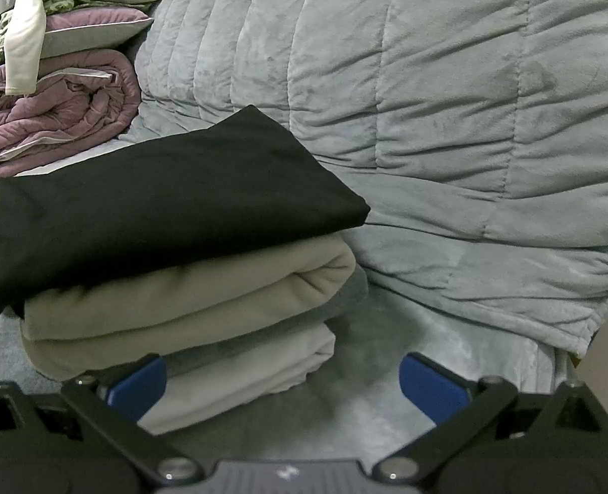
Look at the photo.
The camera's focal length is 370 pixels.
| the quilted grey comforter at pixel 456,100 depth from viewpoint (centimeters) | 28.2 |
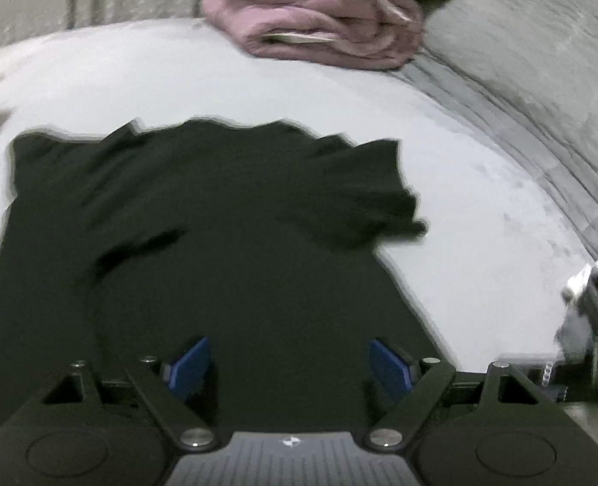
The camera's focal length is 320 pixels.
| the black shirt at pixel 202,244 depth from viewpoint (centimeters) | 22.7 |
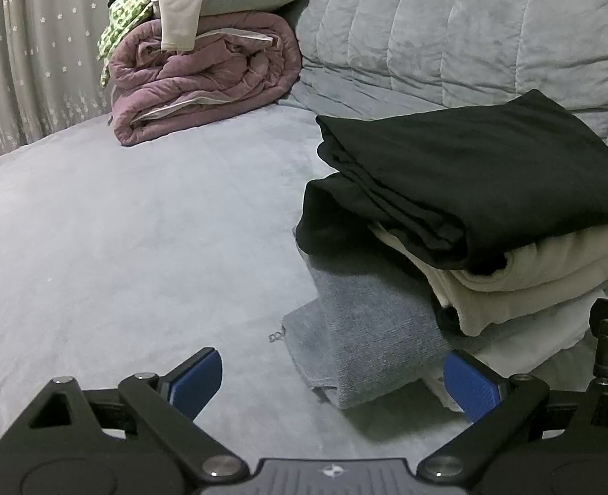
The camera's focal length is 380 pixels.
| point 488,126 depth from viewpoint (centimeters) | 22.6 |
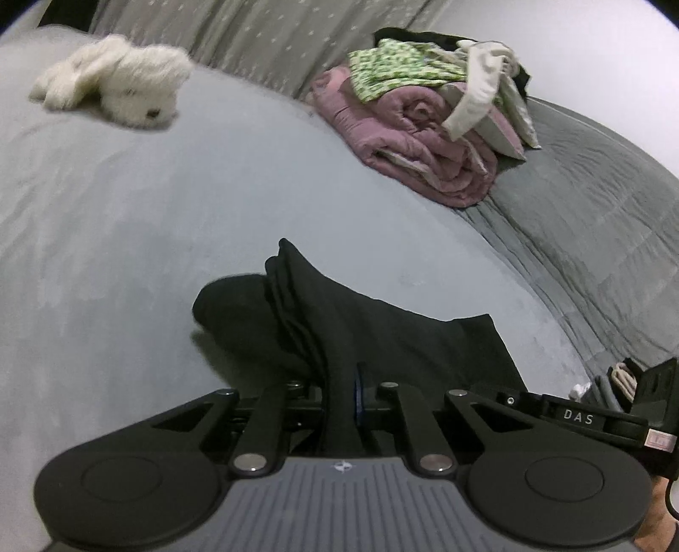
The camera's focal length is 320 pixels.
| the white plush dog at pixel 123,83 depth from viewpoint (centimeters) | 26.5 |
